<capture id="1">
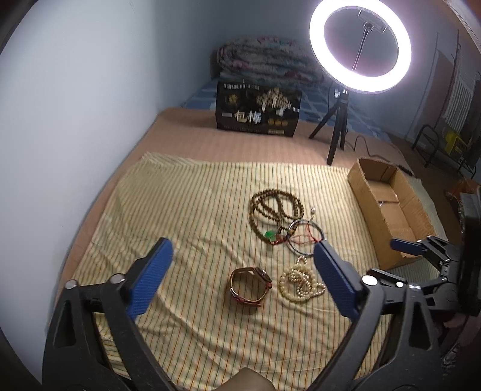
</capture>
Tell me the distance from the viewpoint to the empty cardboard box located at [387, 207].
346 mm
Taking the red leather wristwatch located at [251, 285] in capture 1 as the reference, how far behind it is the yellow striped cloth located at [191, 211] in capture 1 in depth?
79 mm
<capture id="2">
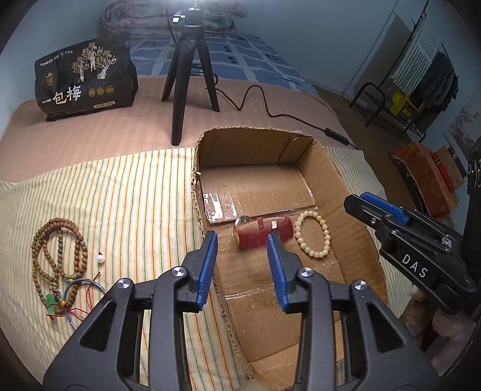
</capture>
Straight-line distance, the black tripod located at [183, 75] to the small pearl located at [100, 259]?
248 mm
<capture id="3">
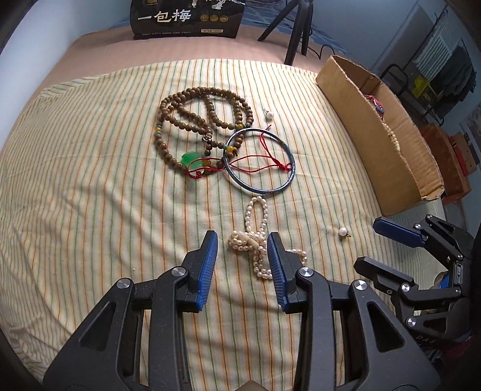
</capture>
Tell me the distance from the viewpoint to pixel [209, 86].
204 mm
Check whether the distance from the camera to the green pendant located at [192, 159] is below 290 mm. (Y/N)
Y
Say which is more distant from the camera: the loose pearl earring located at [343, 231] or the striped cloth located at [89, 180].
the loose pearl earring
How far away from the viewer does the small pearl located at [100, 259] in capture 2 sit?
141 mm
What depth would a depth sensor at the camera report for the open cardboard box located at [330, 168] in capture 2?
225 mm
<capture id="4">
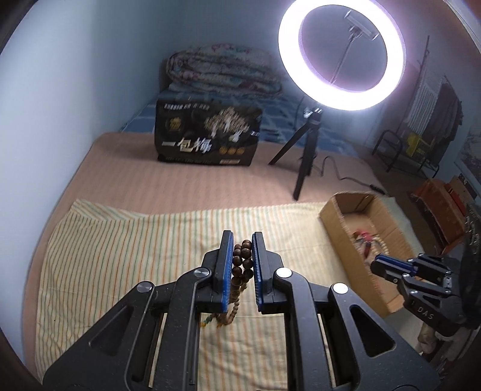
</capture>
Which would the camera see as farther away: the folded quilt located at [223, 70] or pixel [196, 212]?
the folded quilt located at [223, 70]
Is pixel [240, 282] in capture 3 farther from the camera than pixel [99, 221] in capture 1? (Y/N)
N
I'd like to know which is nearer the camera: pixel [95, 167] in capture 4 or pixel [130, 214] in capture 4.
pixel [130, 214] in capture 4
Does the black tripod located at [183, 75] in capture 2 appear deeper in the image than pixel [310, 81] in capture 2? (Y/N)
N
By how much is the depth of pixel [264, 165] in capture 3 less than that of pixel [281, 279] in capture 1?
78 mm
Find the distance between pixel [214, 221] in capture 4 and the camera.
316 mm
